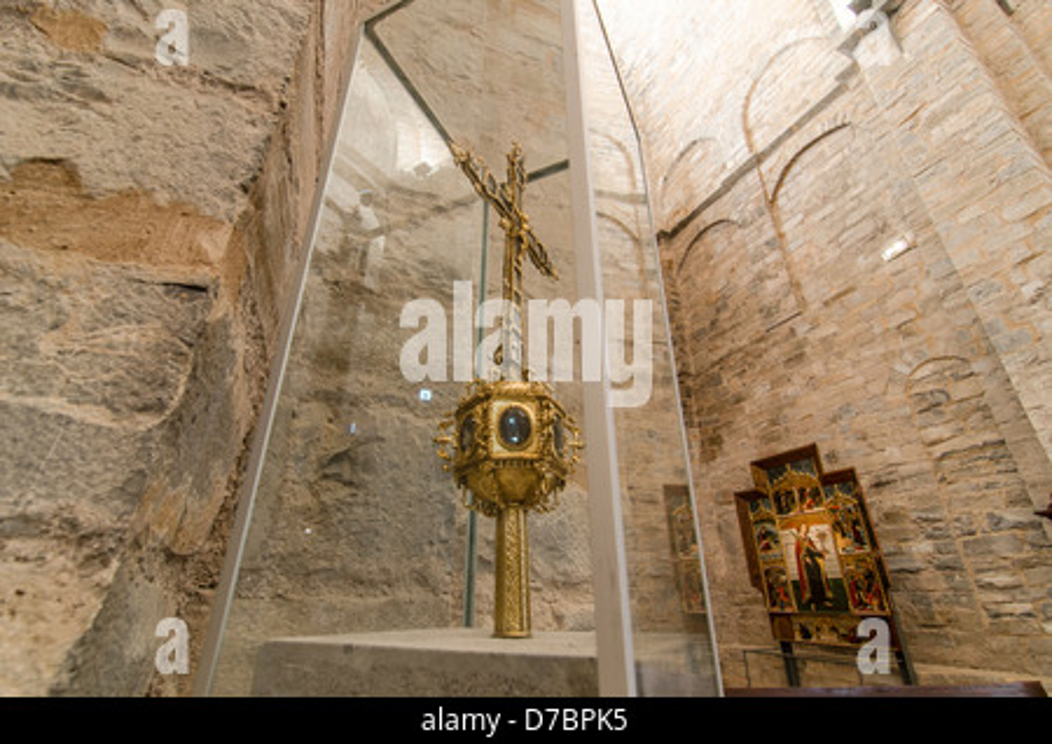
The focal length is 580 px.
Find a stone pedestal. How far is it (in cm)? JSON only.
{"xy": [428, 665], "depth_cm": 84.5}
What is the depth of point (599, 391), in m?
0.875
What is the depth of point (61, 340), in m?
0.822
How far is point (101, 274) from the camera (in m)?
0.875
